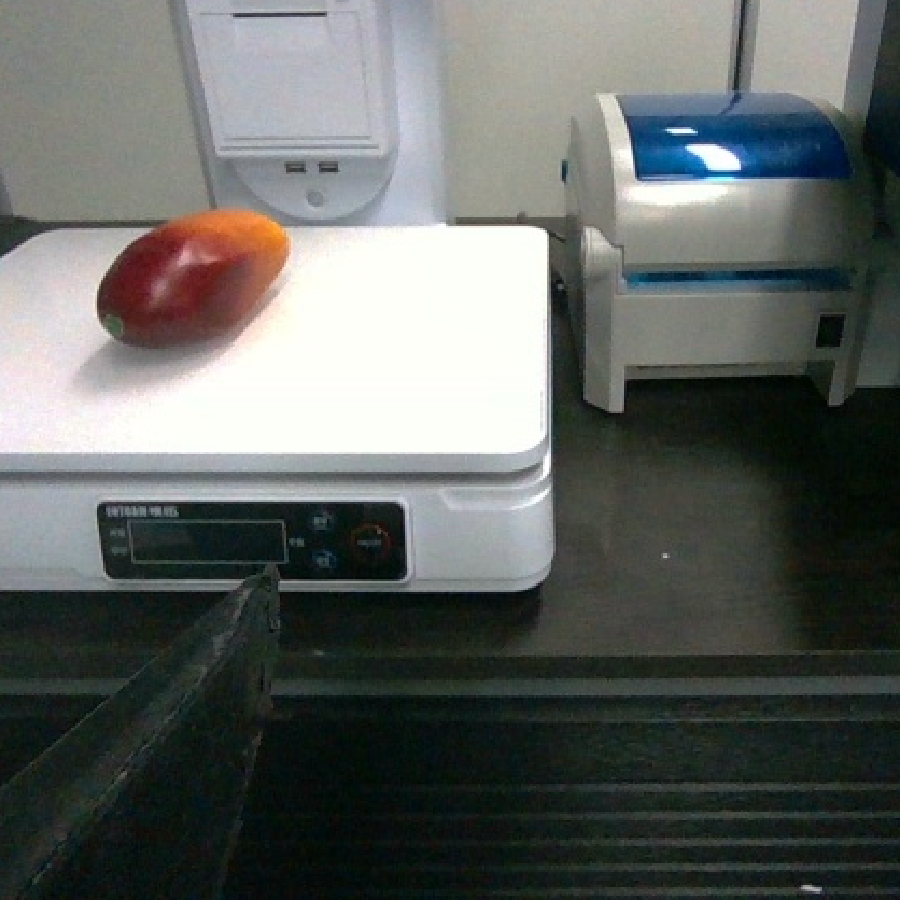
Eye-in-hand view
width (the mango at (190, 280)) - 0.063m
